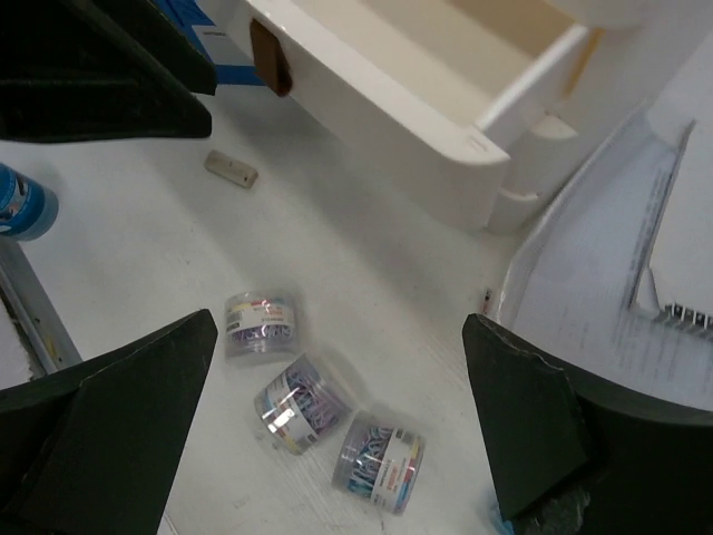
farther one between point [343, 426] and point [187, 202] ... Point [187, 202]
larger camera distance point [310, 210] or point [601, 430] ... Point [310, 210]
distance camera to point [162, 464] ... 4.4 inches
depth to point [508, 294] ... 13.9 inches
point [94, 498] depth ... 3.2 inches
